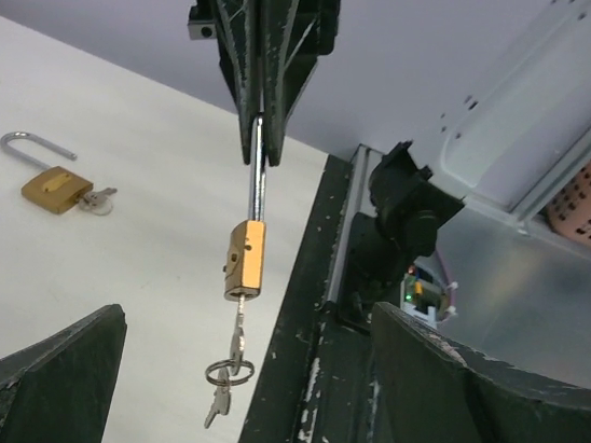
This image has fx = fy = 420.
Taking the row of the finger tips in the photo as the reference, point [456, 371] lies below it.
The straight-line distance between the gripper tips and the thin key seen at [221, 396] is 1.8 inches.
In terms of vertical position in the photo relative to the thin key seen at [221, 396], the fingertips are further up.
